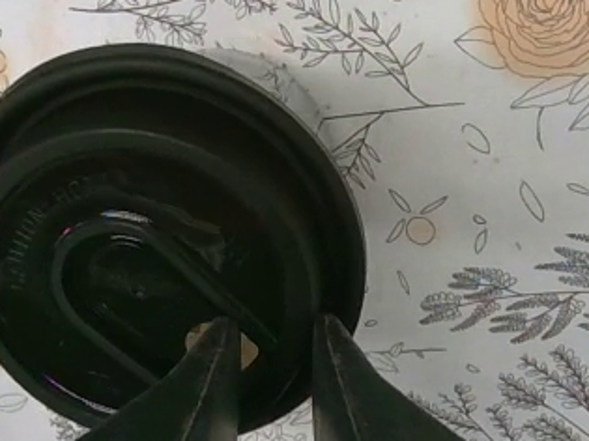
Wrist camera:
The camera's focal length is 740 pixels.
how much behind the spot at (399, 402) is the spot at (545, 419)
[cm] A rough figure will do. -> 14 centimeters
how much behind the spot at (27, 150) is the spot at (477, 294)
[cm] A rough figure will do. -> 10 centimeters
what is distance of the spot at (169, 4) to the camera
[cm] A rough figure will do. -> 24 centimeters
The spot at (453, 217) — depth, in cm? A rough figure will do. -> 23 centimeters
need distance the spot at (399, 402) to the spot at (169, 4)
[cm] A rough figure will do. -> 18 centimeters
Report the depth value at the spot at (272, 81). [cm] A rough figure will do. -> 24 centimeters
